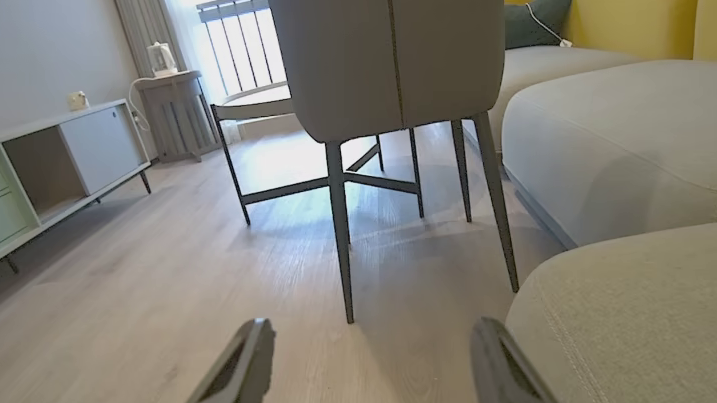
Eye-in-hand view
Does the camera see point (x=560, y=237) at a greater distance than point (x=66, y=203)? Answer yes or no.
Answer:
no
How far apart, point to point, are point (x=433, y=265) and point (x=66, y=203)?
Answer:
around 1.60 metres
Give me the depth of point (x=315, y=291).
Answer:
around 1.25 metres
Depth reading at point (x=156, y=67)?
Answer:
around 3.34 metres
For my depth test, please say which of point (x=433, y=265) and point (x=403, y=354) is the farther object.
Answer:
point (x=433, y=265)
